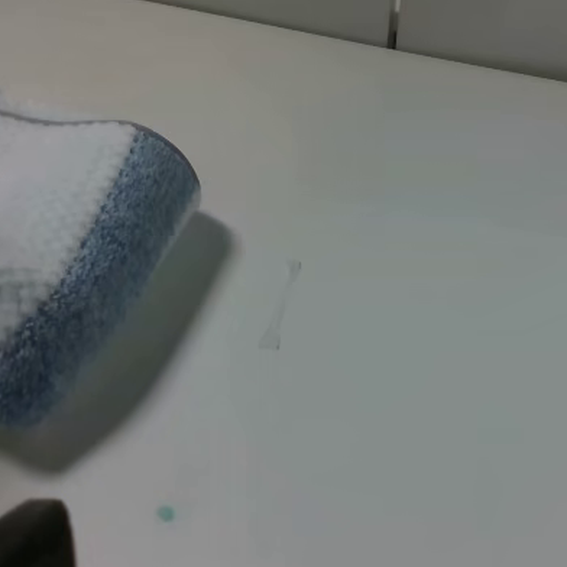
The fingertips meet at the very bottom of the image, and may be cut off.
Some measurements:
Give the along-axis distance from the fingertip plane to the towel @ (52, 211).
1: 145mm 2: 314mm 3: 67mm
2
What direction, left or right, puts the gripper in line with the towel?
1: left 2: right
1
